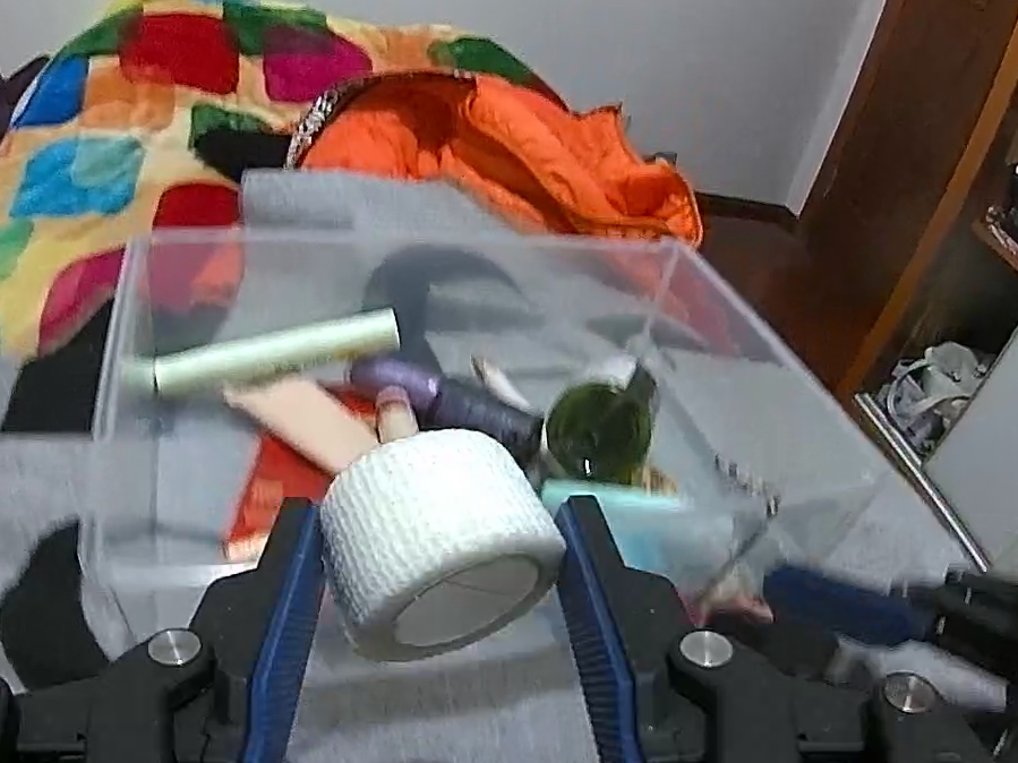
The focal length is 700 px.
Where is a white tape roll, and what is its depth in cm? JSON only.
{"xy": [439, 541], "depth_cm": 9.9}
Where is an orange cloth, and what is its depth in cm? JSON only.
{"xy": [553, 169], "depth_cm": 54.8}
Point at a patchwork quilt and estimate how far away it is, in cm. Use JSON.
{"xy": [93, 163], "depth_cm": 61.6}
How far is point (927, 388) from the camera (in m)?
1.318
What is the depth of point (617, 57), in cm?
190.1
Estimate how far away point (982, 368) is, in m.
1.347
